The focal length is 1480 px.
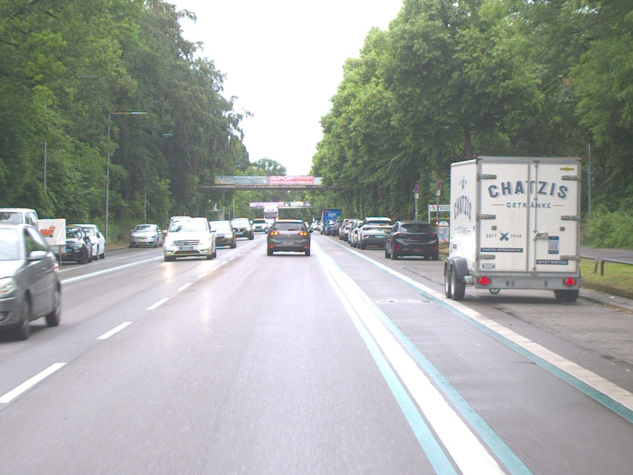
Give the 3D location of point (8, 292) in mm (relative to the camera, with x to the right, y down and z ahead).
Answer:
(-3725, 662, 17848)

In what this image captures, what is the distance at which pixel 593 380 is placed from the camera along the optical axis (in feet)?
45.4

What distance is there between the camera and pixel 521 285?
83.7 feet

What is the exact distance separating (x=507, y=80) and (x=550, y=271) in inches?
1204

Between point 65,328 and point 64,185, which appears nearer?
point 65,328

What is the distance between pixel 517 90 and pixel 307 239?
10.1m

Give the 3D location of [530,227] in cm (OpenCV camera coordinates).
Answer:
(368, -17, 2547)

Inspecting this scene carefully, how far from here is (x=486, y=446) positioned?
963cm

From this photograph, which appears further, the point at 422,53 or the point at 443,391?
the point at 422,53

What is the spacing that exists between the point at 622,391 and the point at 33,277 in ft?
26.3

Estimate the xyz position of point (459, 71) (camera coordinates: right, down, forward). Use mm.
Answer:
(5486, -6291, 56698)

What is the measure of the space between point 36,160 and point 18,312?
44.2m

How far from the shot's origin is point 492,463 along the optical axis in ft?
29.5

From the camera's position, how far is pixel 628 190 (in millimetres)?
66162

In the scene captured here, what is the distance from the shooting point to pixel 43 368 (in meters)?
14.3

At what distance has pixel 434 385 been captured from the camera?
13129 millimetres

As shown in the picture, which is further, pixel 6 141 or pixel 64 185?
pixel 64 185

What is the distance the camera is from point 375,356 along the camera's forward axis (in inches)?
624

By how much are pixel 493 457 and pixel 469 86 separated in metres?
47.7

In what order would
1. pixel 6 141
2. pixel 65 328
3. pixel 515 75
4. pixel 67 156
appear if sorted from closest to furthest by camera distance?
pixel 65 328, pixel 515 75, pixel 6 141, pixel 67 156

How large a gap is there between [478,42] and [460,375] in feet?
141

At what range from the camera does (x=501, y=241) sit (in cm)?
2547

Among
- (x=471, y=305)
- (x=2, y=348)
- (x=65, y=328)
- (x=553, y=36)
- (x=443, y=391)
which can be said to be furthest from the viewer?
(x=553, y=36)
